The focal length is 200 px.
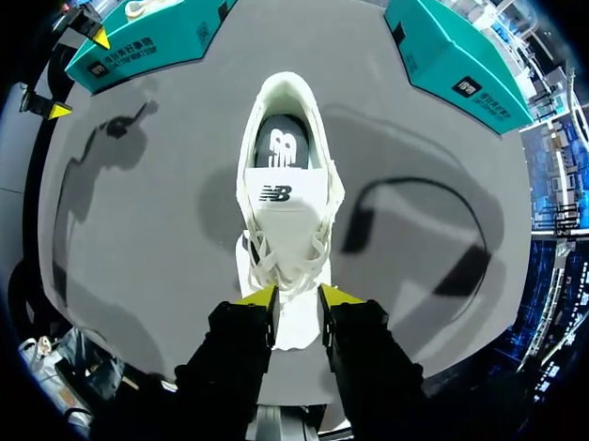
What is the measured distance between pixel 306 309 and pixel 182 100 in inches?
13.71

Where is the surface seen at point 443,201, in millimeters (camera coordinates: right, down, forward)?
(252, -30, 267)

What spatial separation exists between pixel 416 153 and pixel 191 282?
393mm

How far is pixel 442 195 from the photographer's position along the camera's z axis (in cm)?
26.7

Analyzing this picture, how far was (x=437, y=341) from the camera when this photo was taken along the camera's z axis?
0.261 m

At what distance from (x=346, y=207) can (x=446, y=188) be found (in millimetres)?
199

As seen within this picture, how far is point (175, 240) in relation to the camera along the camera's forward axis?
24.1cm

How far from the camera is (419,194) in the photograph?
0.264m

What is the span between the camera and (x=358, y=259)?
0.838 ft

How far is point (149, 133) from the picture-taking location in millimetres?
240

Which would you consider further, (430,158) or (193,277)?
(430,158)

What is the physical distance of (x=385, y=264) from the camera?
0.845 ft

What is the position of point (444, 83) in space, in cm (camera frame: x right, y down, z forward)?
(28.2, -25.6, 22.4)

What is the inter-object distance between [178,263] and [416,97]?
0.488 meters

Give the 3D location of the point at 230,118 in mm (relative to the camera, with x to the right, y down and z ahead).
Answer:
(-92, -145, 249)

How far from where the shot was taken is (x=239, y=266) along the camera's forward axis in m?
0.211

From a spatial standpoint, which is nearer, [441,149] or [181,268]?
[181,268]

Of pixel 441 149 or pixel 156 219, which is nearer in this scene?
pixel 156 219

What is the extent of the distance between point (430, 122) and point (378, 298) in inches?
12.61

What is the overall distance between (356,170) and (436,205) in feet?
0.504

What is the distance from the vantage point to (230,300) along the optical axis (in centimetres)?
24.4
